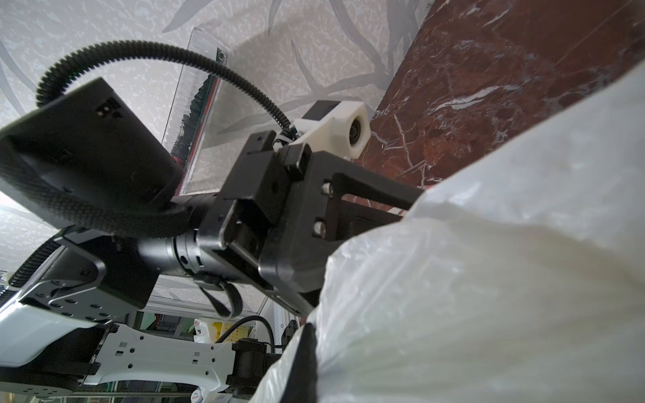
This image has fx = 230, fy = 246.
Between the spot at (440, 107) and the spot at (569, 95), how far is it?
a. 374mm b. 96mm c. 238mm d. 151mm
d

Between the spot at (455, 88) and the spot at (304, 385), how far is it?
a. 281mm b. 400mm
b

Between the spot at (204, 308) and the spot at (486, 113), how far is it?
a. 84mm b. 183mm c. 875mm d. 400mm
c

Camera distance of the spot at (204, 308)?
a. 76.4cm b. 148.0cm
a

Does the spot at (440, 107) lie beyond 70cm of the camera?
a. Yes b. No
b

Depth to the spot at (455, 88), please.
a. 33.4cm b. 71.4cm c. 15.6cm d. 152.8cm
a

